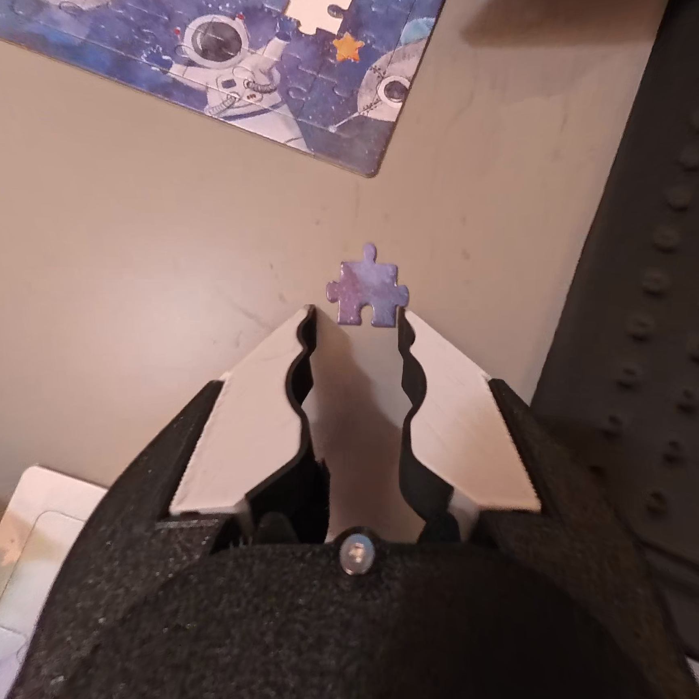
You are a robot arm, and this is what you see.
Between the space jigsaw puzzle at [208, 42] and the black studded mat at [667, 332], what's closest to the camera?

the black studded mat

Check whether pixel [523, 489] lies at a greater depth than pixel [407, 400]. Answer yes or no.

no

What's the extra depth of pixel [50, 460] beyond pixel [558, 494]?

around 9 cm

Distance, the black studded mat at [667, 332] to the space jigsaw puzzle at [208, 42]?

around 26 cm

